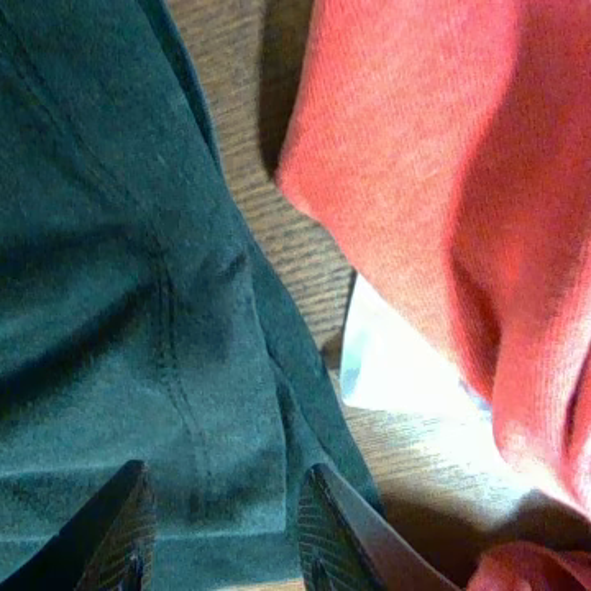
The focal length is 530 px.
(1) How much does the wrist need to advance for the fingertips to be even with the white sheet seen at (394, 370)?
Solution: 3.9 cm from the fingertips.
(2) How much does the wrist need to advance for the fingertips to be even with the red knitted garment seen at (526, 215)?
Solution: 2.2 cm from the fingertips.
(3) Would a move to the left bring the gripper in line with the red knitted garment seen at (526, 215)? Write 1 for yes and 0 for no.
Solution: 0
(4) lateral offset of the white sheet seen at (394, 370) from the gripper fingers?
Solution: That's 4.1 cm to the right.
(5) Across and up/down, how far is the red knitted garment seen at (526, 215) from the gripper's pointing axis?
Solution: Move 5.5 cm to the right and 4.4 cm up.
